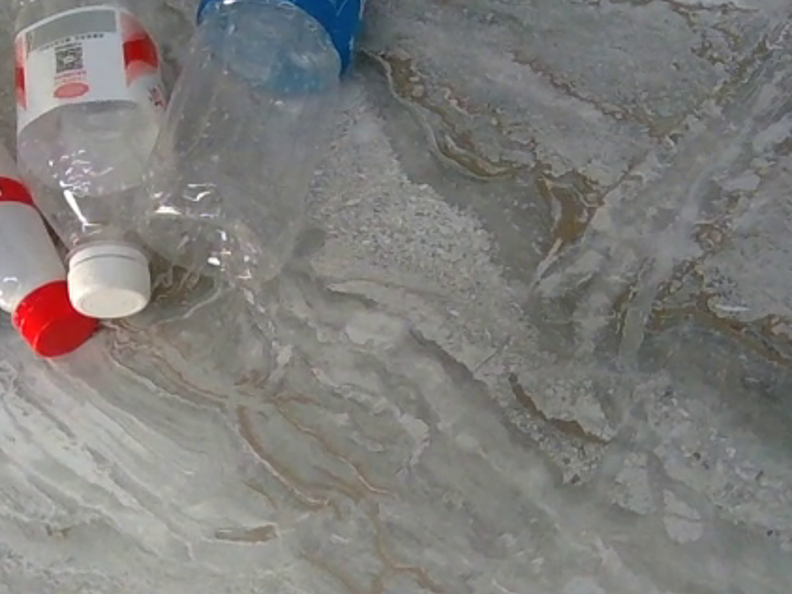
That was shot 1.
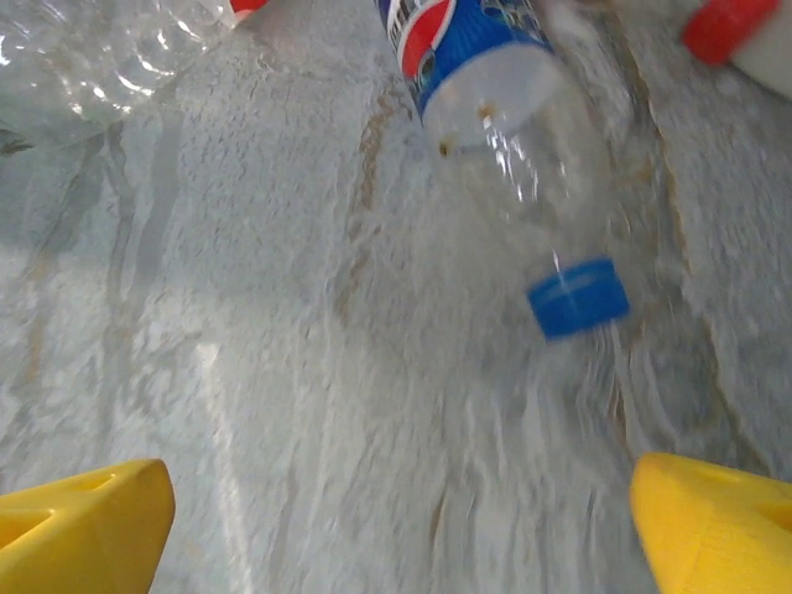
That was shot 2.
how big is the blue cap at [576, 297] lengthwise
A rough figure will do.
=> Approximately 29 mm.
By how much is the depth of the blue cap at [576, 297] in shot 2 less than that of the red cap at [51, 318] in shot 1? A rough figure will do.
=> 146 mm.
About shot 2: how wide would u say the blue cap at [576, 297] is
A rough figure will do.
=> Approximately 20 mm.
